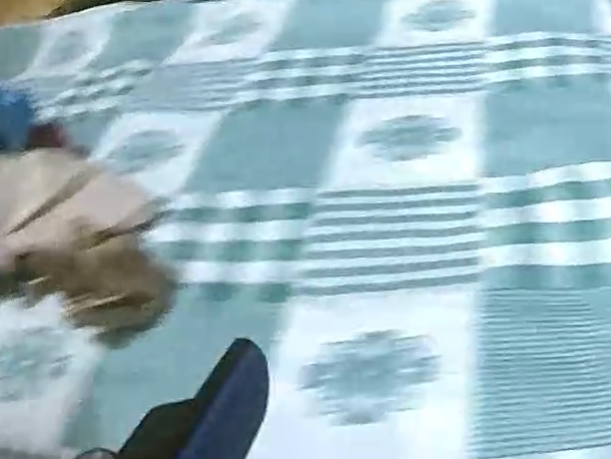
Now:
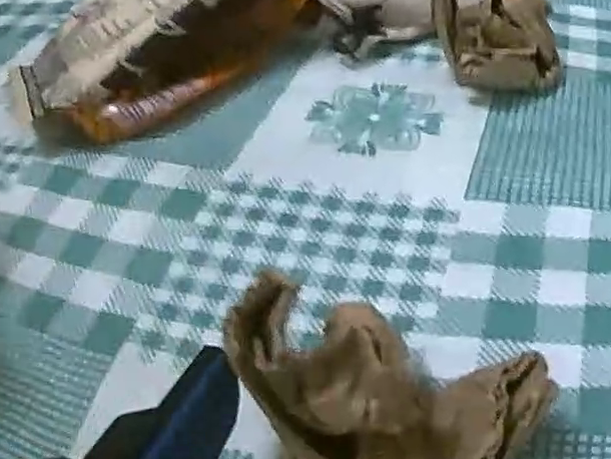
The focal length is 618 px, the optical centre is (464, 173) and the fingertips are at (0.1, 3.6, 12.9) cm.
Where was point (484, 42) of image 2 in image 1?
[82, 290]
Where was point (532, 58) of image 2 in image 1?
[121, 302]
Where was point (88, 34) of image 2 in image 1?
out of view
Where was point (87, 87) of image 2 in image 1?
out of view
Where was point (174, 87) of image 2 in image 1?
out of view
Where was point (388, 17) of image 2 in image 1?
[36, 264]
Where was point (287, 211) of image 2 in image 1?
out of view
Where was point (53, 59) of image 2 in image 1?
out of view
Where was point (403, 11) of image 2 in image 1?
[46, 256]
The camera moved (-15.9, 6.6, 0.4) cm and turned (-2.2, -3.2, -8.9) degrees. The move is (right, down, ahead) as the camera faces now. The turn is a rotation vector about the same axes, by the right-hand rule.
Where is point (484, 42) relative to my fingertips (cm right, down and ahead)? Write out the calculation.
Match in image 1: (82, 290)
Lens distortion: too large to triangulate
Estimated depth ≈ 22.7 cm
Right of the camera = (x - centre x) * depth / focal length = (484 - 464) * 22.7 / 618 = 0.7 cm
Down from the camera = (y - centre y) * depth / focal length = (42 - 173) * 22.7 / 618 = -4.8 cm
Offset = (right, down, depth) - fingertips = (0.7, -4.8, 22.7) - (0.1, 3.6, 12.9) = (0.6, -8.4, 9.8) cm
Would closing now pinch that exact spot? no
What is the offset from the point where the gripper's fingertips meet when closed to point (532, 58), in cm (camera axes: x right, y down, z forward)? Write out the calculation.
Match in image 1: (121, 302)
Lens distortion: too large to triangulate
Estimated depth ≈ 22.9 cm
Right of the camera = (x - centre x) * depth / focal length = (532 - 464) * 22.9 / 618 = 2.5 cm
Down from the camera = (y - centre y) * depth / focal length = (58 - 173) * 22.9 / 618 = -4.3 cm
Offset = (right, down, depth) - fingertips = (2.5, -4.3, 22.9) - (0.1, 3.6, 12.9) = (2.4, -7.9, 10.0) cm
Would closing now pinch that exact spot? no
